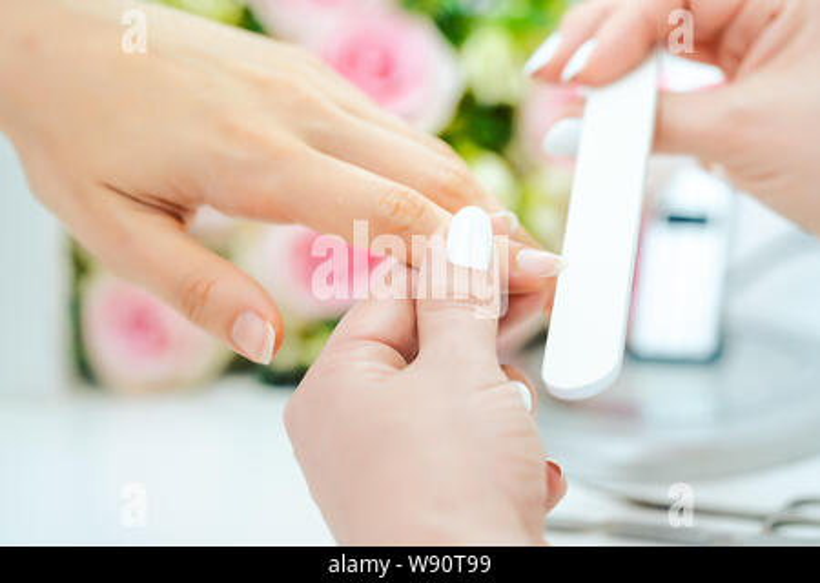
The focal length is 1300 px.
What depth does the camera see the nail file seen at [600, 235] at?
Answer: 13.1 inches from the camera.
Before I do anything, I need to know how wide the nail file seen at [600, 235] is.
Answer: Something like 0.7 inches.
